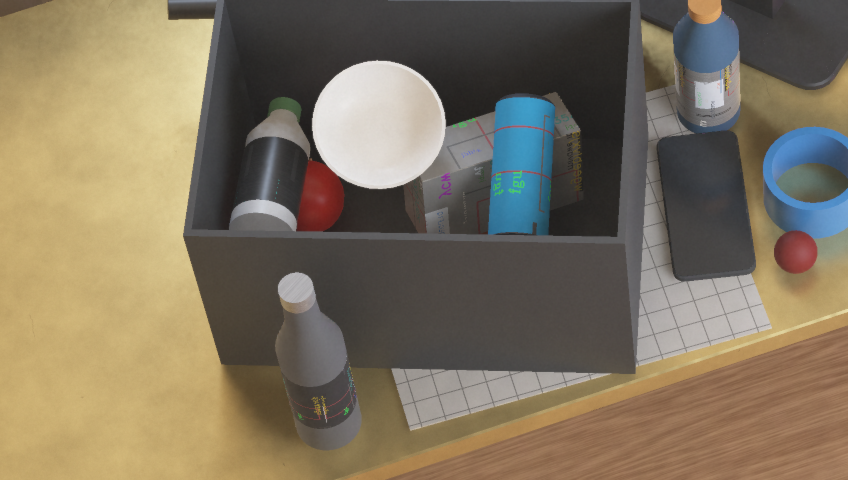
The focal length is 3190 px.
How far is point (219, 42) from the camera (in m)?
2.855
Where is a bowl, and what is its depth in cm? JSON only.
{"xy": [378, 124], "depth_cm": 285.0}
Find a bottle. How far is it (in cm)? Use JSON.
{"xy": [706, 68], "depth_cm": 291.8}
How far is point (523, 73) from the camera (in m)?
2.935
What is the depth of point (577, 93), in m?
2.955
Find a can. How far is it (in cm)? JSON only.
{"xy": [522, 165], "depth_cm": 280.1}
